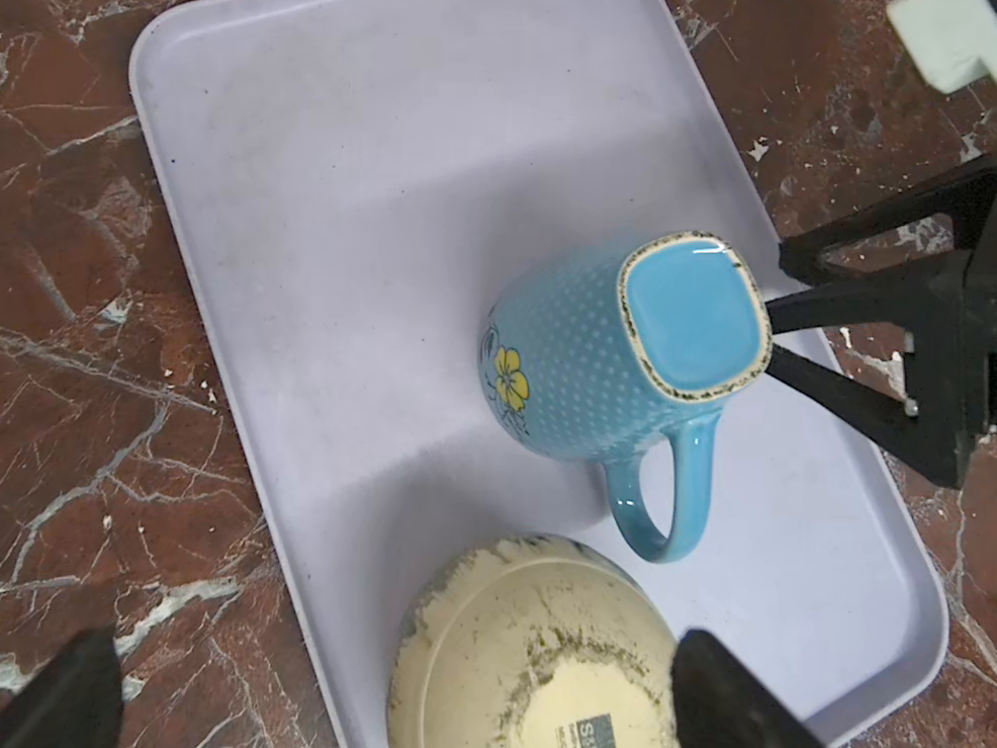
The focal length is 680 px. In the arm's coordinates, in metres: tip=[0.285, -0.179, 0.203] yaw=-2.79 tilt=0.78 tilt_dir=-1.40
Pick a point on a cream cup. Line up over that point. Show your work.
Cream cup: at (541, 731)
Spot straight below the gripper: (317, 567)
Offset right in the image: about 0.058 m
Offset up in the image: about -0.035 m
Image right, in the arm's axes = (cos(yaw), sin(yaw)) = (cos(-2.79), sin(-2.79)) = (-0.939, -0.344)
Image up, in the arm's axes = (-sin(yaw), cos(yaw)) = (0.344, -0.939)
Move = offset right * image right + offset up * image up = 0.058 * (-0.939, -0.344) + (-0.035) * (0.344, -0.939) = (-0.067, 0.013) m
Goal = tip + move = (0.285, -0.179) + (-0.067, 0.013) = (0.218, -0.166) m
Distance to move = sqrt((-0.067)^2 + 0.013^2) = 0.068 m
Lined up to begin with (within 0.02 m)? 0.068 >= 0.02, so no
